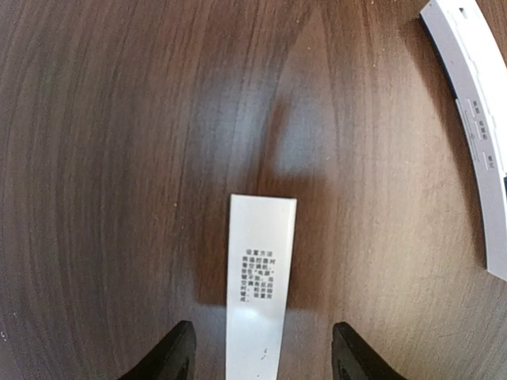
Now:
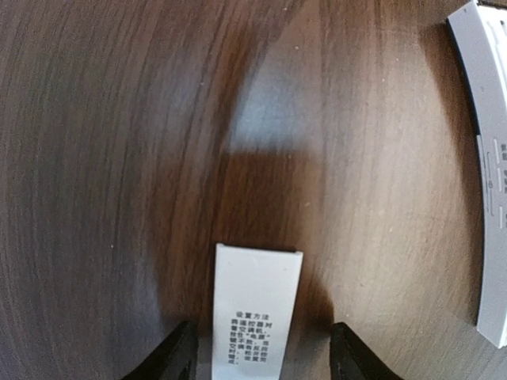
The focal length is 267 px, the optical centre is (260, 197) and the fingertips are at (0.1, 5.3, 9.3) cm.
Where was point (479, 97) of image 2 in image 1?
[451, 69]
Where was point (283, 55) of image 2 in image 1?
[300, 54]
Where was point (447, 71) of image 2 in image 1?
[425, 54]
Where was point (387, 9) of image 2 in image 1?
[372, 13]
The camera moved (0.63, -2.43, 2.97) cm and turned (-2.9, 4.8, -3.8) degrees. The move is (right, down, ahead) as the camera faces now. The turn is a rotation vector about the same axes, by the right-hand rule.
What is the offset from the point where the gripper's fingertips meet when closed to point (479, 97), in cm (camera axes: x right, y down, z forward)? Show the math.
Same point in image 1: (451, 69)
Lens distortion: large, but it mostly cancels out here
With the camera's turn undone = (451, 69) rotated by (2.9, -4.8, 3.8) degrees = (431, 72)
Parallax in x = 431 - 479 = -48 px
Pixels from centre = 431 - 260 = 171 px
Depth = (focal length · move right - pixels from centre · move ahead) / parallax = (267 · 0.63 - 171 · 2.97) / (-48) = (168.21 - 507.87) / (-48) = -339.66 / (-48) = 7.1 cm
Right of the camera ≈ 8.1 cm
Down from the camera ≈ -3.7 cm
Offset = (right, down, depth) - fingertips = (8.1, -3.7, 7.1) - (0.1, 5.3, 9.3) = (8.0, -9.0, -2.2) cm
Between the fingers? no
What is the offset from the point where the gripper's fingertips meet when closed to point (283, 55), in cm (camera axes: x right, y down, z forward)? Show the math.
Same point in image 1: (300, 54)
Lens distortion: too large to triangulate
Depth by eye ≈ 8.2 cm
Right of the camera ≈ 0.8 cm
Down from the camera ≈ -4.8 cm
Offset = (right, down, depth) - fingertips = (0.8, -4.8, 8.2) - (0.1, 5.3, 9.3) = (0.7, -10.1, -1.1) cm
Between the fingers? no
